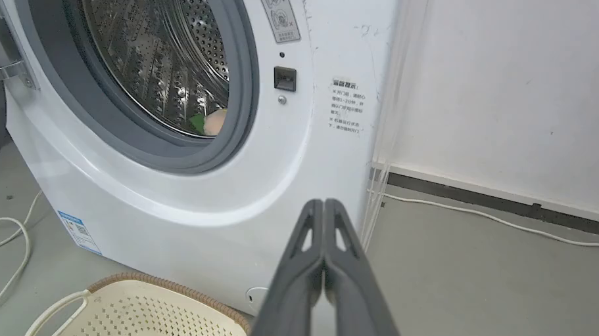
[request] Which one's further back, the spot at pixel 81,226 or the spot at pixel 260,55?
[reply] spot at pixel 81,226
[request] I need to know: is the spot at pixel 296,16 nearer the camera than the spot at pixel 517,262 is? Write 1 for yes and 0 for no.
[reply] 1
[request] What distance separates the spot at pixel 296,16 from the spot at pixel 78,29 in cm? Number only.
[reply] 38.0
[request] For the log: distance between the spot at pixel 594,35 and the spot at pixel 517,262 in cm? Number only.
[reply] 50.0
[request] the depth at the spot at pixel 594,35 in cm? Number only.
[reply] 59.0
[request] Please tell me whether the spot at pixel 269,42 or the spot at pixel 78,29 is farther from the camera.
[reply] spot at pixel 78,29
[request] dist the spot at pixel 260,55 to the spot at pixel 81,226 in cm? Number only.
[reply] 57.2
